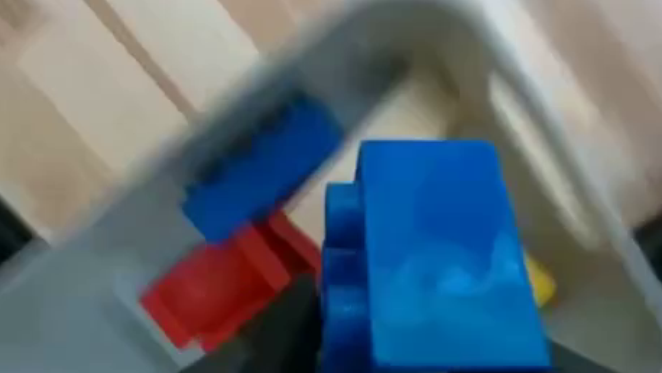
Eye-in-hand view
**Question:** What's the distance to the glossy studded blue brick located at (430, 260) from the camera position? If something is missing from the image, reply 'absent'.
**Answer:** 6.2 cm

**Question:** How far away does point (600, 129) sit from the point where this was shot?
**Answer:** 19.4 cm

